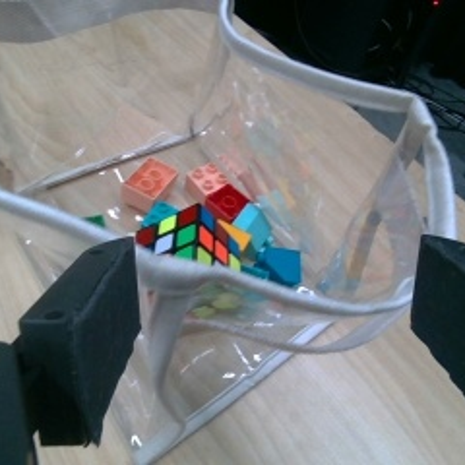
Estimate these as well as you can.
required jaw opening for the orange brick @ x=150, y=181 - 0.054 meters
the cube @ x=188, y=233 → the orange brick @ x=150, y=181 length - 0.112 meters
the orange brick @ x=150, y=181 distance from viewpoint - 0.372 meters
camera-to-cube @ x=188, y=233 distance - 0.281 meters
